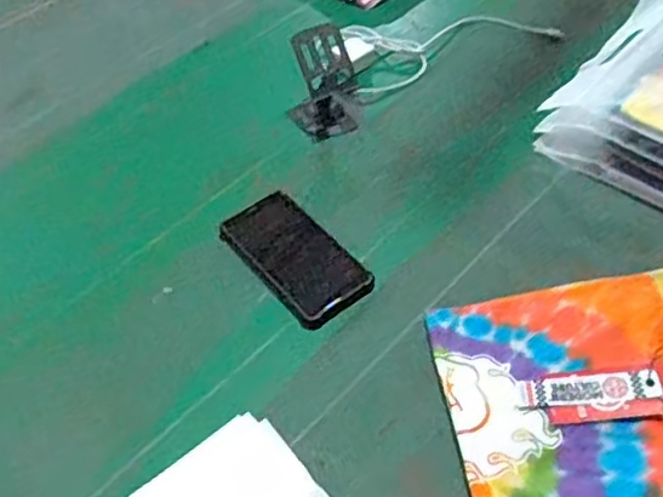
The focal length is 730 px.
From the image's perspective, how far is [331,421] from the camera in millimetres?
617

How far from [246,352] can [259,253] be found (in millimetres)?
107

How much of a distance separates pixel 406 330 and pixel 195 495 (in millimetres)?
229

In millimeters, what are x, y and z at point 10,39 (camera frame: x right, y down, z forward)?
(-463, -302, 1070)

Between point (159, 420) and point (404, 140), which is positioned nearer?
point (159, 420)

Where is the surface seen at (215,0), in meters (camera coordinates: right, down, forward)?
(-0.173, -0.369, 1.088)

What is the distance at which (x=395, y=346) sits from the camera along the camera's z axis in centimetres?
64.2

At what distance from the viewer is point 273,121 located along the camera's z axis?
2.874 ft

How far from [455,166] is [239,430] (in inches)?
15.28

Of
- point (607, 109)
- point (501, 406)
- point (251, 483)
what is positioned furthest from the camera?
point (607, 109)

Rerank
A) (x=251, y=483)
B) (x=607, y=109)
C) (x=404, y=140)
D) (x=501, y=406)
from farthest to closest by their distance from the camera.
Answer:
(x=404, y=140) > (x=607, y=109) > (x=501, y=406) > (x=251, y=483)

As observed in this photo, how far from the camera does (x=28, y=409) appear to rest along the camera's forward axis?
66.1 centimetres

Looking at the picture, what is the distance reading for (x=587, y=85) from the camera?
0.755 meters

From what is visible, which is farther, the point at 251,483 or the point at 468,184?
the point at 468,184

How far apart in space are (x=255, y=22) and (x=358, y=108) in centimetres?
25.9

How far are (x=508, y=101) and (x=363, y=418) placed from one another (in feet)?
1.445

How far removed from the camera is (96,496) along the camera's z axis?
23.82 inches

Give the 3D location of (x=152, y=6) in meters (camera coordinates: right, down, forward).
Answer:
(-0.269, -0.363, 1.103)

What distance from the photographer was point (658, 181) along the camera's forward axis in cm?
70.9

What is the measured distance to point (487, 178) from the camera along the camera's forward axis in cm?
78.7

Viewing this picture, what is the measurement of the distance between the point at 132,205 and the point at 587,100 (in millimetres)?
496

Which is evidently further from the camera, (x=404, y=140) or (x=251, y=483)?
(x=404, y=140)

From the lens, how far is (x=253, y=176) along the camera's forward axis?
79.6 centimetres
